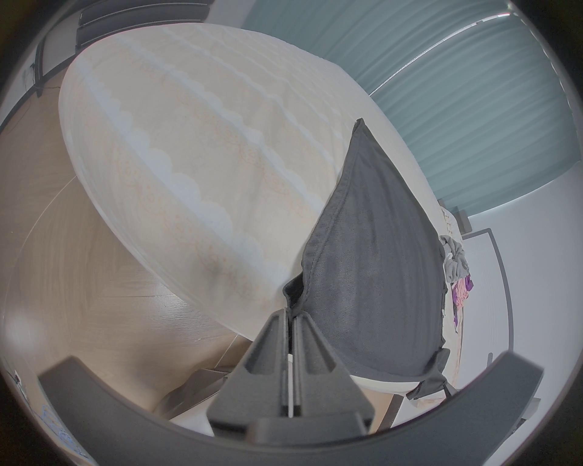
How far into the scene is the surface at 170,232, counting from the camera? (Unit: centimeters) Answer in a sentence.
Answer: Seen from the camera, the surface at 170,232 lies at a depth of 8.5 cm.
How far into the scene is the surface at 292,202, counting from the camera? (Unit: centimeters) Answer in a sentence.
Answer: Seen from the camera, the surface at 292,202 lies at a depth of 13.1 cm.
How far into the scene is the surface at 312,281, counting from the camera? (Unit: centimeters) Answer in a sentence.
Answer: Seen from the camera, the surface at 312,281 lies at a depth of 11.4 cm.
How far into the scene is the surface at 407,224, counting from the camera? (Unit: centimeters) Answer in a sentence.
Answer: Seen from the camera, the surface at 407,224 lies at a depth of 25.9 cm.
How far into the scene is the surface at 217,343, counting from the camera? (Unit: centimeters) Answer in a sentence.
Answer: Seen from the camera, the surface at 217,343 lies at a depth of 39.7 cm.
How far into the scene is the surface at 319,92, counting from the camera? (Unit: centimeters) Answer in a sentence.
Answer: Seen from the camera, the surface at 319,92 lies at a depth of 25.7 cm.
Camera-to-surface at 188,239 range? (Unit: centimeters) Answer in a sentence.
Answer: Along the camera's viewing axis, the surface at 188,239 is 8.8 cm out.
